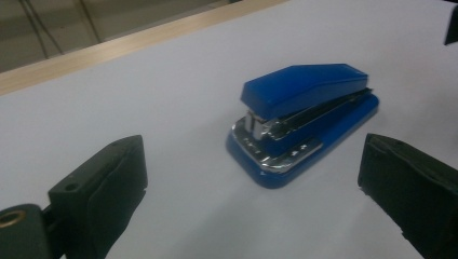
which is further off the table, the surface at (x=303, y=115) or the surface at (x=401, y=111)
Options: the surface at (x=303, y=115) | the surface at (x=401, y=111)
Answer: the surface at (x=303, y=115)
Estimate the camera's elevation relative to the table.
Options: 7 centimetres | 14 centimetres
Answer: 14 centimetres
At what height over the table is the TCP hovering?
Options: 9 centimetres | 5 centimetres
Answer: 5 centimetres
